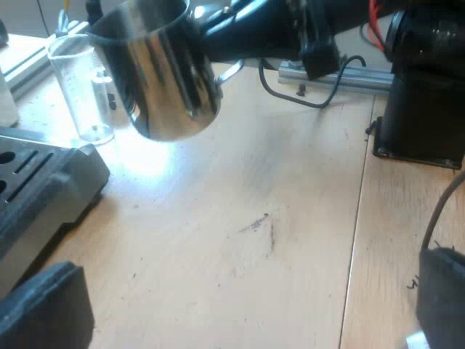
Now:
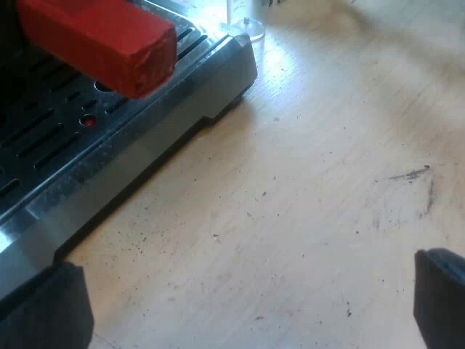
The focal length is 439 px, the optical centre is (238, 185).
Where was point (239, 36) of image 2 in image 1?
[83, 147]
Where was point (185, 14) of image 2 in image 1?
[31, 137]
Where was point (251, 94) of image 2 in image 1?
[109, 190]
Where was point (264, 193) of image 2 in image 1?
[134, 275]
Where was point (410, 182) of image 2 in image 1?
[255, 230]
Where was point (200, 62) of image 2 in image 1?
[49, 177]
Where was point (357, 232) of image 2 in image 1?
[218, 285]
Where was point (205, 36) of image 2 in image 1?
[52, 154]
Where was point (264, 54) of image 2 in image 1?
[117, 152]
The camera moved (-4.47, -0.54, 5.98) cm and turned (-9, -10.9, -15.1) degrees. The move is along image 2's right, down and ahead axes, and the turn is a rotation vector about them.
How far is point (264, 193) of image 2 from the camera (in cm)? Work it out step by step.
In image 1: (134, 275)
Lens distortion: small
Without the rotation = (134, 275) rotated by (9, 10.9, 15.1) degrees = (210, 186)
Parallax in x = 210 - 264 = -54 px
Pixels from centre = 210 - 238 = -28 px
Depth = (focal length × move right - pixels from centre × move ahead) / parallax = (439 × (-4.47) - (-28) × 5.98) / (-54) = (-1962.33 - (-167.44)) / (-54) = -1794.89 / (-54) = 33.2 cm
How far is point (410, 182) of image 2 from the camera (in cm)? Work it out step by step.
In image 1: (255, 230)
Lens distortion: small
Without the rotation = (255, 230) rotated by (9, 10.9, 15.1) degrees = (336, 176)
Parallax in x = 336 - 410 = -74 px
Pixels from centre = 336 - 238 = 98 px
Depth = (focal length × move right - pixels from centre × move ahead) / parallax = (439 × (-4.47) - 98 × 5.98) / (-74) = (-1962.33 - 586.04) / (-74) = -2548.37 / (-74) = 34.4 cm
